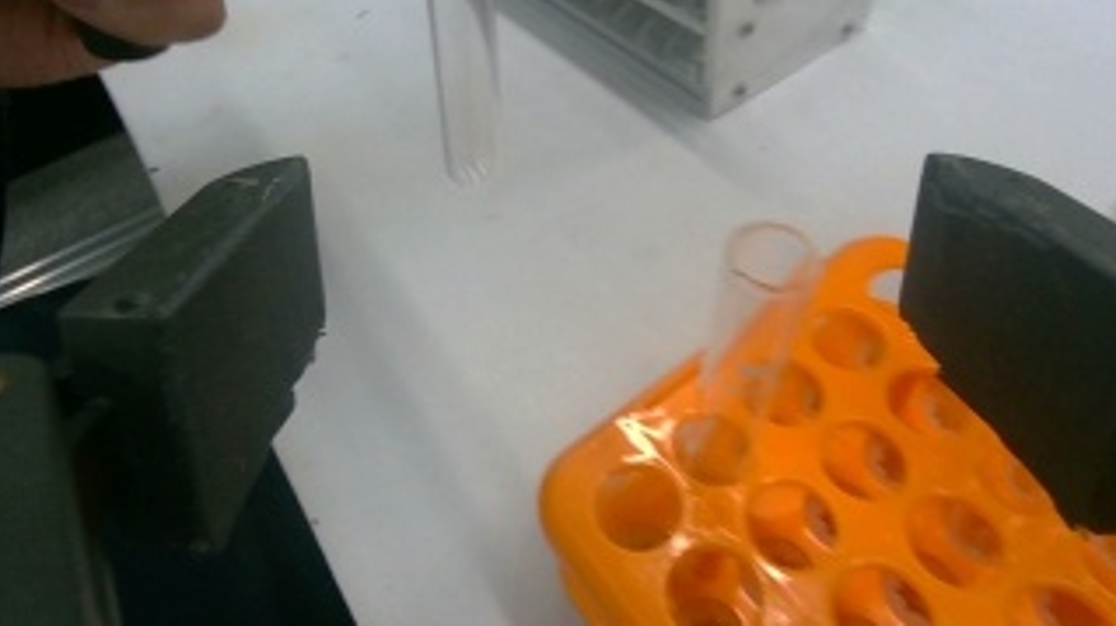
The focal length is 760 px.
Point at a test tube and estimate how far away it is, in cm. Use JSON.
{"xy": [774, 264], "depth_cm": 12.3}
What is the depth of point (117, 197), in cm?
128.0
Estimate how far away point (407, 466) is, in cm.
22.6
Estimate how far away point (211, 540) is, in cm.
6.7
